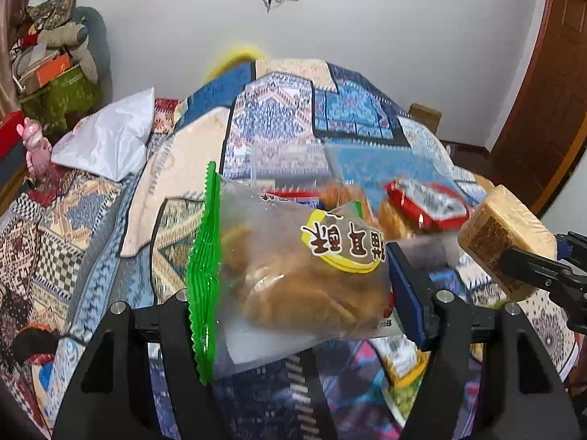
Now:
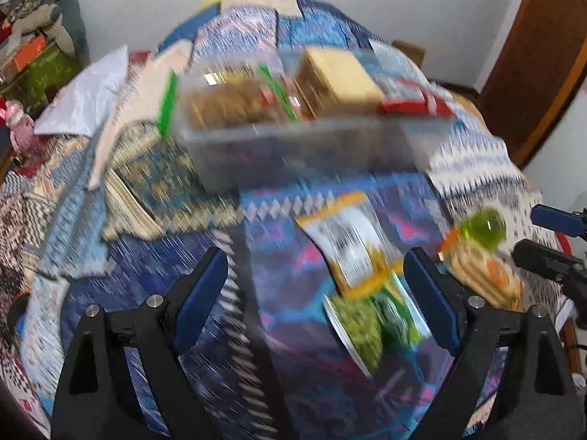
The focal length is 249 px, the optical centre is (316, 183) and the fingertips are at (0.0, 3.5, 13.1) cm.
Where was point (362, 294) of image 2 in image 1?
[409, 381]
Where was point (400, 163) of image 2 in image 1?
[435, 262]
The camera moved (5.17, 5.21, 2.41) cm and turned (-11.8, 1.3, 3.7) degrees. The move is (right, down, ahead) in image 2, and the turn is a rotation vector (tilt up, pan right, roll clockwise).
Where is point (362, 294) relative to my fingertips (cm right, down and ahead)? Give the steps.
Match in image 1: (409, 381)
Lens distortion: too large to triangulate
Estimated depth ≈ 15.6 cm
Right of the camera ≈ 3.1 cm
Down from the camera ≈ 7.6 cm
From the fingertips = (right, down, depth) − fingertips = (3.1, 7.6, 15.6) − (0.0, 3.5, 13.1) = (3.1, 4.1, 2.5) cm
Would the fingertips close on that exact spot? no
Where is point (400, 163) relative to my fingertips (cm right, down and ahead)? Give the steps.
Match in image 1: (435, 262)
Lens distortion: too large to triangulate
Estimated depth ≈ 25.8 cm
Right of the camera ≈ 9.1 cm
Down from the camera ≈ -2.1 cm
From the fingertips = (right, down, depth) − fingertips = (9.1, -2.1, 25.8) − (0.0, 3.5, 13.1) = (9.1, -5.6, 12.7) cm
Would the fingertips close on that exact spot? no
